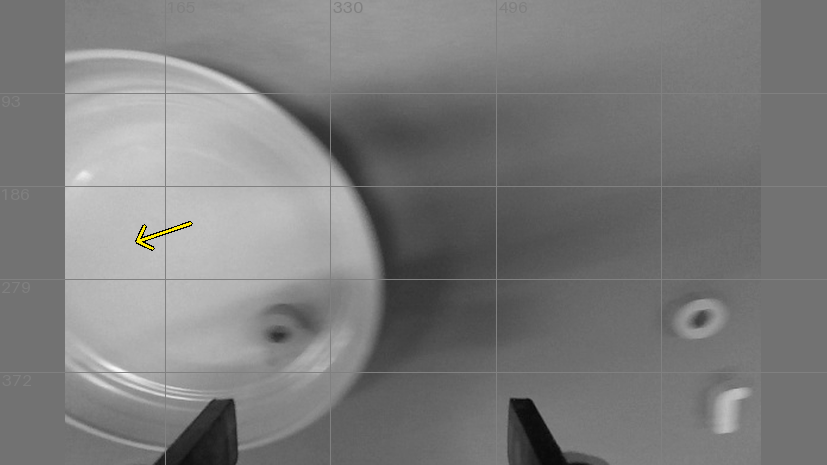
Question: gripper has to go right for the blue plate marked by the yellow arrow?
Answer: no

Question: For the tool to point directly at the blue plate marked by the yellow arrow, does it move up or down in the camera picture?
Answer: up

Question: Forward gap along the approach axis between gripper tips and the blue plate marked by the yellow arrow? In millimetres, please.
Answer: 59 millimeters

